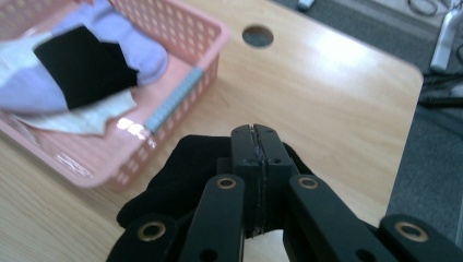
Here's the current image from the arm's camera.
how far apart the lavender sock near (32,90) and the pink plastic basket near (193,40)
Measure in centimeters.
~19.9 centimeters.
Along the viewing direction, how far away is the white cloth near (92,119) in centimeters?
~28.4 centimeters.
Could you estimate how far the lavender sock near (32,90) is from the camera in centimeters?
~27.6 centimeters.
